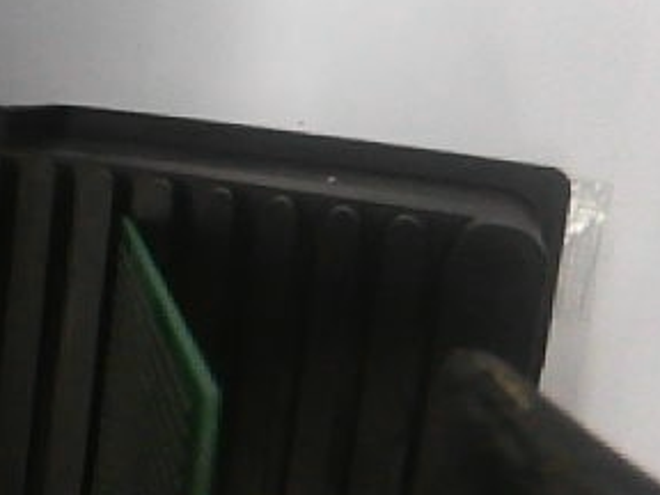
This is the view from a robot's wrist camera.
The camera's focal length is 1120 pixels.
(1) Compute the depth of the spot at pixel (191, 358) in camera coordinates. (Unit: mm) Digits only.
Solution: 113
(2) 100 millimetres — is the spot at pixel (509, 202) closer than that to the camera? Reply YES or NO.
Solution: NO.
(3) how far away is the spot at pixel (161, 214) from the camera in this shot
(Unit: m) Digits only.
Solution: 0.172
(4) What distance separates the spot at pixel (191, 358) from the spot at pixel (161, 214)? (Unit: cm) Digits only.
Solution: 6.2
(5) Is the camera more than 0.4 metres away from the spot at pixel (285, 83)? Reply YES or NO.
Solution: NO.
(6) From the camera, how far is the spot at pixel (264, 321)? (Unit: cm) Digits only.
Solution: 17.3
